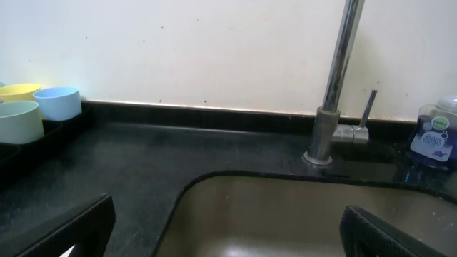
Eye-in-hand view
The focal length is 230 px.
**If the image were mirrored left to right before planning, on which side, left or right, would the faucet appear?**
left

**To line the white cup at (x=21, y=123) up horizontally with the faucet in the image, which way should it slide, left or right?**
right

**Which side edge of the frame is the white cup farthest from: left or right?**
right

